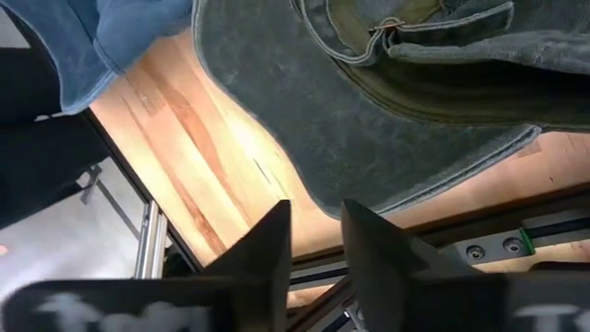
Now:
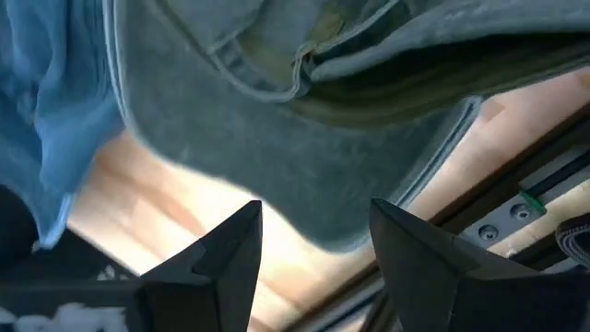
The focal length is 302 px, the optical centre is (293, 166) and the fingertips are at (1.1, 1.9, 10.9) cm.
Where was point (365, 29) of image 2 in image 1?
[454, 27]
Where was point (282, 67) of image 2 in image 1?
[360, 30]
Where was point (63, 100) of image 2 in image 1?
out of view
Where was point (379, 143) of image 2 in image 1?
[421, 136]
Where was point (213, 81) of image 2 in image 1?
[289, 18]
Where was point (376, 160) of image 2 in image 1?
[412, 150]
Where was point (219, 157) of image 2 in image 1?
[260, 93]
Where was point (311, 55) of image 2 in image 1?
[393, 30]
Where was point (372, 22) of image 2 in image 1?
[465, 23]
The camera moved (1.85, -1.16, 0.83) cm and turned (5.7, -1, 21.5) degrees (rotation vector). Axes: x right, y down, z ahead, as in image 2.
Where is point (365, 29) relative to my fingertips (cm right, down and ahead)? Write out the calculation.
In image 1: (454, 27)
Lens distortion: small
Without the rotation = (454, 27) rotated by (-5.7, 1, -21.5) degrees = (398, 13)
Parallax in x = 398 − 365 = 33 px
Pixels from centre = 398 − 293 = 105 px
Depth = (focal length × move right − pixels from centre × move ahead) ÷ parallax = (302 × 1.85 − 105 × 0.83) ÷ 33 = (558.7 − 87.15) ÷ 33 = 471.55 ÷ 33 = 14.3 cm
Right of the camera = (x − centre x) × depth ÷ focal length = (365 − 293) × 14.3 ÷ 302 = 3.4 cm
Down from the camera = (y − centre y) × depth ÷ focal length = (29 − 166) × 14.3 ÷ 302 = -6.5 cm
Offset = (right, down, depth) − fingertips = (3.4, -6.5, 14.3) − (1.1, 1.9, 10.9) = (2.3, -8.4, 3.4) cm
Between the fingers? no
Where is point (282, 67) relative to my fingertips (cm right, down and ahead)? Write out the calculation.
In image 1: (360, 30)
Lens distortion: small
Without the rotation = (360, 30) rotated by (-5.7, 1, -21.5) degrees = (315, 49)
Parallax in x = 315 − 282 = 33 px
Pixels from centre = 315 − 293 = 22 px
Depth = (focal length × move right − pixels from centre × move ahead) ÷ parallax = (302 × 1.85 − 22 × 0.83) ÷ 33 = (558.7 − 18.26) ÷ 33 = 540.44 ÷ 33 = 16.4 cm
Right of the camera = (x − centre x) × depth ÷ focal length = (282 − 293) × 16.4 ÷ 302 = -0.6 cm
Down from the camera = (y − centre y) × depth ÷ focal length = (67 − 166) × 16.4 ÷ 302 = -5.4 cm
Offset = (right, down, depth) − fingertips = (-0.6, -5.4, 16.4) − (1.1, 1.9, 10.9) = (-1.7, -7.3, 5.5) cm
Between the fingers? no
